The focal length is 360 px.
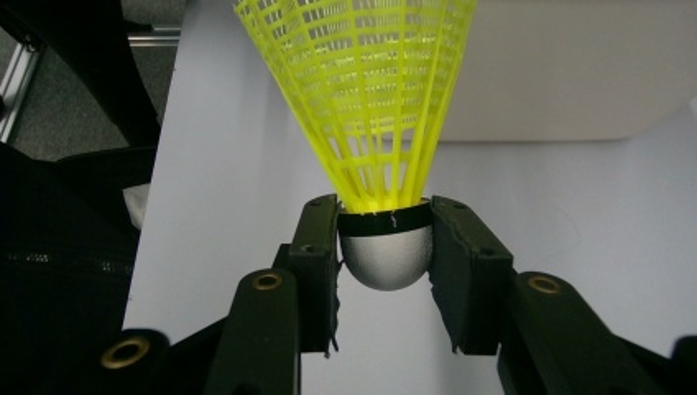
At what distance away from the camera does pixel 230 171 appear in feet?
0.950

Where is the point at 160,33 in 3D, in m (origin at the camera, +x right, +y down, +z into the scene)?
(-0.633, -0.551, 1.196)

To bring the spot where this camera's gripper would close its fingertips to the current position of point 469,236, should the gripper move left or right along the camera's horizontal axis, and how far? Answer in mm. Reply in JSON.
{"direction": "right", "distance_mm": 18}

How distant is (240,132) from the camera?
0.303 meters

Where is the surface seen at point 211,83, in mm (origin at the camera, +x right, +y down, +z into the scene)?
(-123, -103, 322)

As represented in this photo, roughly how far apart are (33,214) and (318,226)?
0.354m

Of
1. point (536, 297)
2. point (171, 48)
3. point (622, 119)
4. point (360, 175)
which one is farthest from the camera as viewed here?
point (171, 48)

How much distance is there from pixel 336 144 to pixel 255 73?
0.268 m

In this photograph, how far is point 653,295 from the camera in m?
0.250

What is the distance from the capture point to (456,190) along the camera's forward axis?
281mm

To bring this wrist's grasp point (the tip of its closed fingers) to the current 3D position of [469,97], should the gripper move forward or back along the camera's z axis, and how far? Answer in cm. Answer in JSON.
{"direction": "forward", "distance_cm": 11.7}

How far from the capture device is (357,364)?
23.5 centimetres

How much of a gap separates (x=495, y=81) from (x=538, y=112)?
2.19 inches

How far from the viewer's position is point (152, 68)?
1.159 meters

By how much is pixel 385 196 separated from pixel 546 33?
146 millimetres

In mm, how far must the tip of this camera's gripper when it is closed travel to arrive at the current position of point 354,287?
153

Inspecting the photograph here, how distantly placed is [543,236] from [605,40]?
141mm

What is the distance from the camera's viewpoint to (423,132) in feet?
0.278

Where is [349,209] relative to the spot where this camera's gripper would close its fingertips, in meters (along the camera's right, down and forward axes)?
(-0.008, -0.003, -0.020)

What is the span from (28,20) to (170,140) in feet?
0.664

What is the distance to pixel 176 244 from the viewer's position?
0.880ft

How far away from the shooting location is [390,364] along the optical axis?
235 mm

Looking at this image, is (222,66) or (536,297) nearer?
(536,297)

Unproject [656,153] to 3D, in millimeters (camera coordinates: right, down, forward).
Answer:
(253, -36, 291)

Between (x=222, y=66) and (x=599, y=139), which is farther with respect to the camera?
(x=222, y=66)

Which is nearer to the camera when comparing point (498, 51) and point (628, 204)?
point (498, 51)

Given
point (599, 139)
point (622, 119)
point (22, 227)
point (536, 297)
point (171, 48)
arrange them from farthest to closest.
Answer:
point (171, 48) > point (22, 227) > point (599, 139) > point (622, 119) > point (536, 297)
